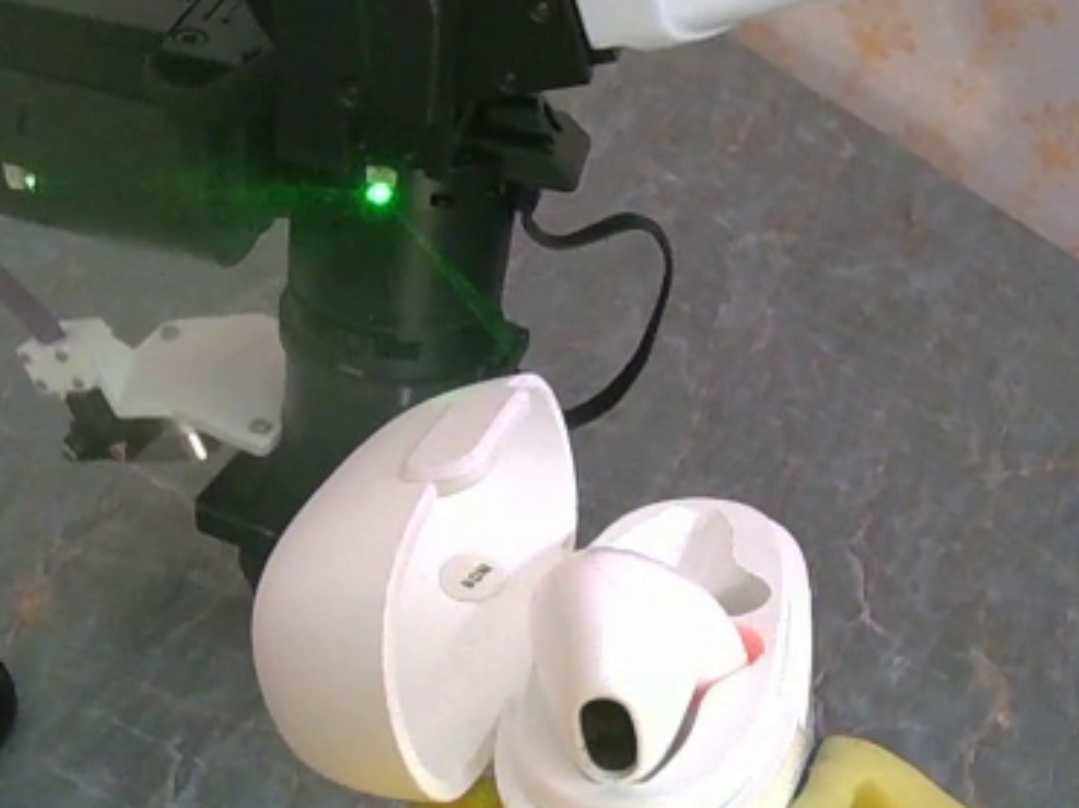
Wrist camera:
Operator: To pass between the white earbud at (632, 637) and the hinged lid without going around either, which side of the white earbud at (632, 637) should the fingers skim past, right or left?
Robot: Left.
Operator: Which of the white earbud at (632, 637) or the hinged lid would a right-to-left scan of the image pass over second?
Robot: The hinged lid.
